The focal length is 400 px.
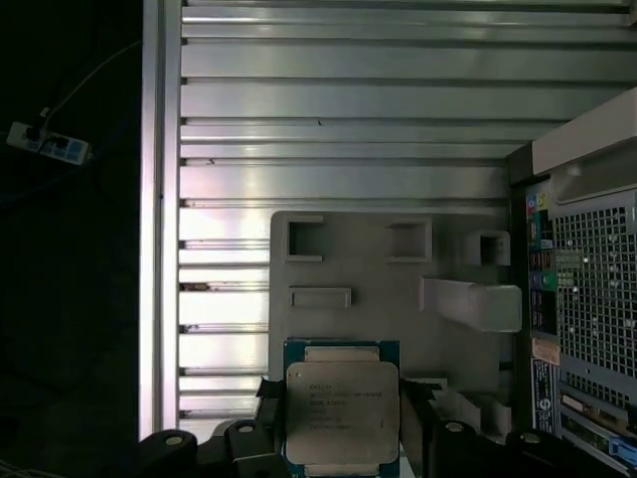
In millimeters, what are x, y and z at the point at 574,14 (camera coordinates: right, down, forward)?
(259, -228, 404)

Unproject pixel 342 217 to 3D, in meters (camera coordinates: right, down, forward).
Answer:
(0.023, -0.020, 0.376)

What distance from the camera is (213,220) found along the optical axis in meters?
0.378

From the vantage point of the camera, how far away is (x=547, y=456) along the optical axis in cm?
9.8

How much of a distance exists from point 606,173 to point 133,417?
127.6cm

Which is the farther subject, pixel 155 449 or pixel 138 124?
pixel 138 124

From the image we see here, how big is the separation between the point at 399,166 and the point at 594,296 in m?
0.194

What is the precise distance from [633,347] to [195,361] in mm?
341

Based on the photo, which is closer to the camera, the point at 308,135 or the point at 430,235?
the point at 430,235

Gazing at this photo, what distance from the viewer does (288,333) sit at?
1.201 feet

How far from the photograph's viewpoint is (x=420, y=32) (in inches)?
15.61

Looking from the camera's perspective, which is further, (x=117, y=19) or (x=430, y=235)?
(x=117, y=19)

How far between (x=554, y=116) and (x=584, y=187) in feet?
0.436

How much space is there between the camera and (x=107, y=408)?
114.8 cm

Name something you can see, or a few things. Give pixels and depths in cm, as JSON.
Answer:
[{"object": "cpu", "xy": [341, 402], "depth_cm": 14.8}]

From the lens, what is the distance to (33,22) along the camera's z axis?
121.3 cm

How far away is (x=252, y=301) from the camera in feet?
1.228

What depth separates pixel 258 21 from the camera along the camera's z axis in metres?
0.392
